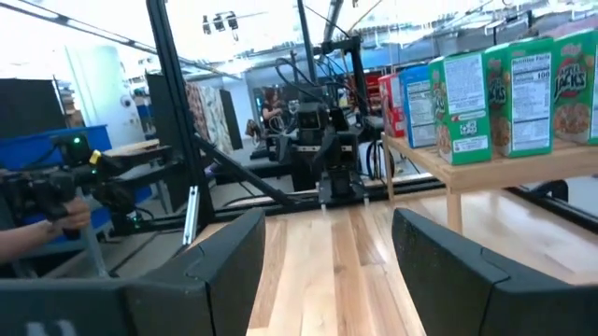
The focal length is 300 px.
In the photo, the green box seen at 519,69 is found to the right of the gripper.
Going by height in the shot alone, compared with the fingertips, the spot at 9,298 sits lower.
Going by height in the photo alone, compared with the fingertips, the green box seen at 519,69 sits higher.
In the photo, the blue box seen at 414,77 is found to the right of the gripper.
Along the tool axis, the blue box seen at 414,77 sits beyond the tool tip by 38cm.
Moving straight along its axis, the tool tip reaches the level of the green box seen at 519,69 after 23cm.
